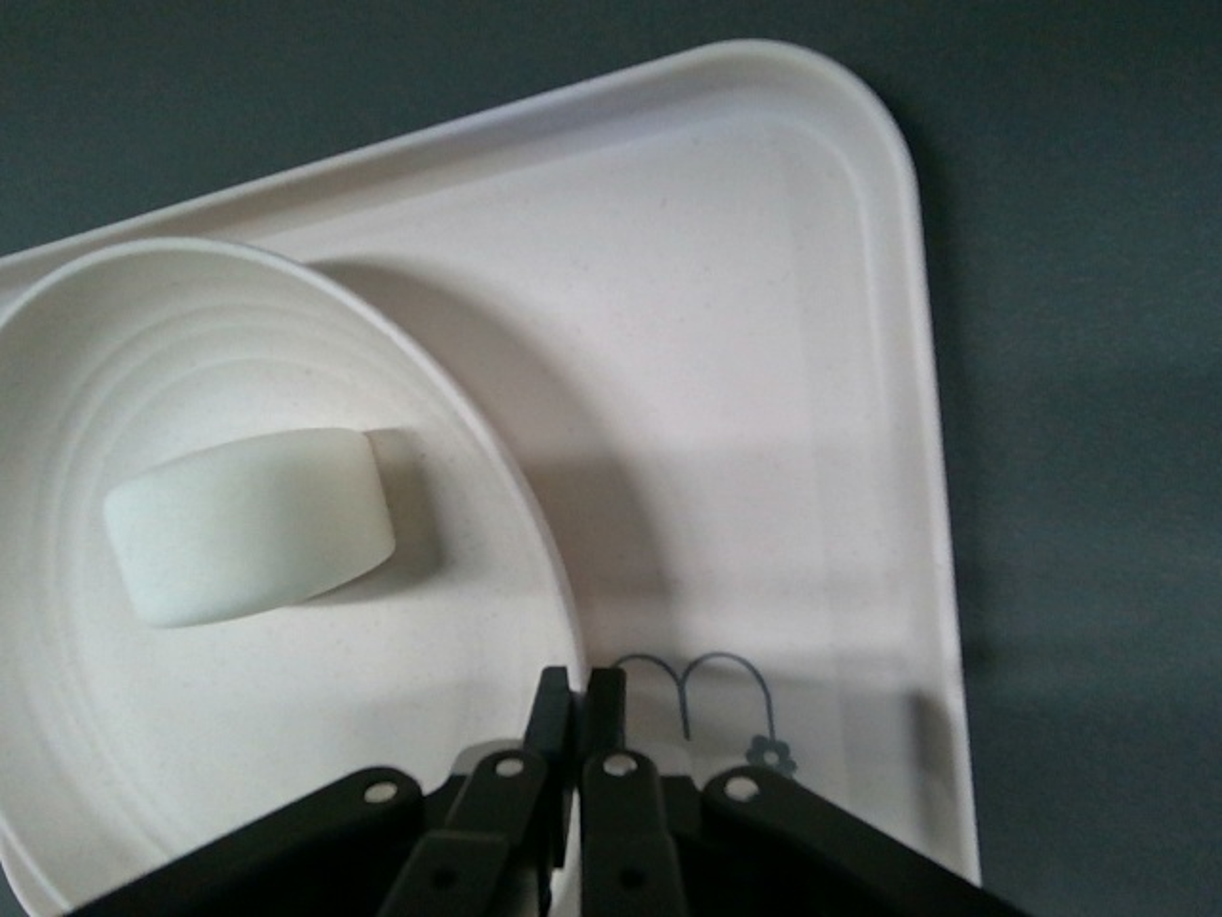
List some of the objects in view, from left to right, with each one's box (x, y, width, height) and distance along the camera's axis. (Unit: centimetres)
- white tray: [0, 42, 978, 837]; 15.5 cm
- white bowl: [0, 239, 579, 668]; 21.1 cm
- white block: [103, 428, 292, 199]; 15.0 cm

